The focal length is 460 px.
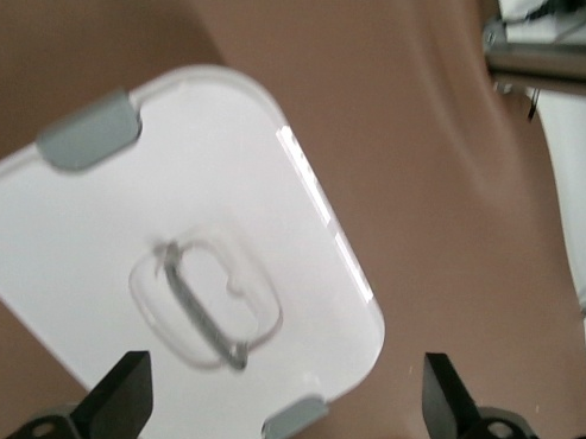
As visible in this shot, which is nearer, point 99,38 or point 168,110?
point 168,110

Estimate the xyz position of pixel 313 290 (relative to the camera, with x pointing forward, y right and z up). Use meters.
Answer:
(0.391, 0.017, -0.059)

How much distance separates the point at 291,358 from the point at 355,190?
0.710 feet

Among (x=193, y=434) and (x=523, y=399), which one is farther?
(x=523, y=399)

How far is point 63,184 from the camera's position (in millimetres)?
311

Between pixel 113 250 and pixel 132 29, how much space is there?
217 mm

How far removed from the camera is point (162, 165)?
322 millimetres

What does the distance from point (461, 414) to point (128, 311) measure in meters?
0.297

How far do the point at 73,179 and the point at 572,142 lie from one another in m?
0.600

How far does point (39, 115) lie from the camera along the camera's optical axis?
17.02 inches

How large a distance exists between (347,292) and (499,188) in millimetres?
313

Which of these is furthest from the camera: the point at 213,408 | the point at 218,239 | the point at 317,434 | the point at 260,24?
the point at 317,434

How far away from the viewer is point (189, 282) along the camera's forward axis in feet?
1.185

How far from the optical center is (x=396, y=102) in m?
0.512

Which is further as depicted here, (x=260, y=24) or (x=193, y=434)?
(x=260, y=24)

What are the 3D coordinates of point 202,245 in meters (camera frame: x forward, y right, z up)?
(0.353, -0.068, -0.019)

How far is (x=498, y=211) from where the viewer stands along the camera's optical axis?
60.4 centimetres

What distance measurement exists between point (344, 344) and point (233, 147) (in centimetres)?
20.7

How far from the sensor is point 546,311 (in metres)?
0.699

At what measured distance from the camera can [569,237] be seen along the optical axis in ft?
2.152

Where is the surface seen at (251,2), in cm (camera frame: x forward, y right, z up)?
(43.9, -4.0, 21.0)

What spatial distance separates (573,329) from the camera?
730 mm

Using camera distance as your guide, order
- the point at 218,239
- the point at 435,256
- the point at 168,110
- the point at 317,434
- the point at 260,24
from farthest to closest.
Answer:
the point at 317,434, the point at 435,256, the point at 260,24, the point at 218,239, the point at 168,110
